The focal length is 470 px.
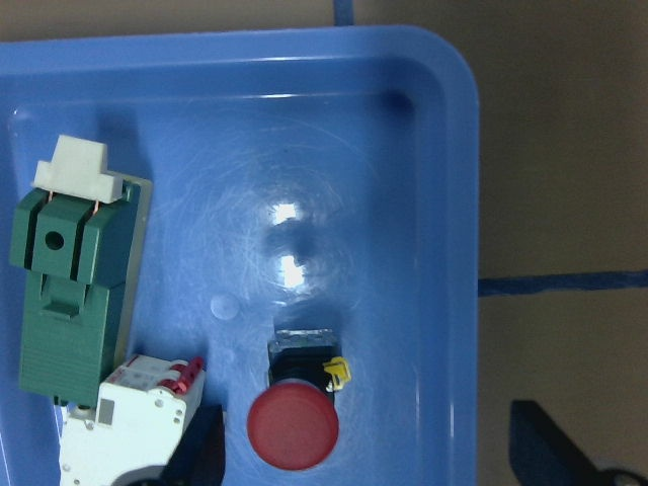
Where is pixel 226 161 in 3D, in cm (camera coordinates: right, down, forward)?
(-5.3, -4.4, 24.6)

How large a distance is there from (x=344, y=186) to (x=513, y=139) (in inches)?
3.56

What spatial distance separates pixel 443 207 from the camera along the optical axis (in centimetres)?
22.5

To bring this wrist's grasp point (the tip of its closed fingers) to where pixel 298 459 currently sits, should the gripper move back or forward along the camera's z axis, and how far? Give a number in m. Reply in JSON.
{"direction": "forward", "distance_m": 0.033}

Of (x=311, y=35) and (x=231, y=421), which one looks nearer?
(x=311, y=35)

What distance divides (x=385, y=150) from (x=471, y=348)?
0.357 ft

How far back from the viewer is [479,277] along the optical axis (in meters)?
0.26

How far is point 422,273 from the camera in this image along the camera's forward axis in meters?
0.25

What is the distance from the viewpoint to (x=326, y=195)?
24.7 cm

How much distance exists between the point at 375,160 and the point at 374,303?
7.7 cm

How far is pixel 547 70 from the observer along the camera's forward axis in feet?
0.78

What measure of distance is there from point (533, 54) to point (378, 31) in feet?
0.28

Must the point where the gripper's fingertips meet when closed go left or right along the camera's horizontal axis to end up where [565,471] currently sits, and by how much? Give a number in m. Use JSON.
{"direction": "right", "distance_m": 0.044}

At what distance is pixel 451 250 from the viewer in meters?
0.23

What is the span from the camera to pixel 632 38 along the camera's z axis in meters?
0.23

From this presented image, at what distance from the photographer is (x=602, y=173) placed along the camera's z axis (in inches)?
9.64

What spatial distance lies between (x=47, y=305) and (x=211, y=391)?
9.8 cm

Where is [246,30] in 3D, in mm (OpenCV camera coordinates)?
(-40, -108, 236)

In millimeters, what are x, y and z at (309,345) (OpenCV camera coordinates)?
(-9, 52, 240)

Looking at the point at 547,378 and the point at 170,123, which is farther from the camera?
the point at 547,378

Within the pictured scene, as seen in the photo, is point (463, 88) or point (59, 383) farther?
point (59, 383)

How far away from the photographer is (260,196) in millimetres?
249

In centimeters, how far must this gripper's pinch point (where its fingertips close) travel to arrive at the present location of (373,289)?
10.2

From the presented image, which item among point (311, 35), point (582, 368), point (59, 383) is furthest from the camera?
point (582, 368)

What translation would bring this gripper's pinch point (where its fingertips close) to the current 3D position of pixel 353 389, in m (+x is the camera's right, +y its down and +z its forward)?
(0.003, 0.025, 0.106)

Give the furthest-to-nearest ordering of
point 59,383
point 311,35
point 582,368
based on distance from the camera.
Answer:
point 582,368 → point 59,383 → point 311,35

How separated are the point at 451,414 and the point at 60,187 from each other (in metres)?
0.22
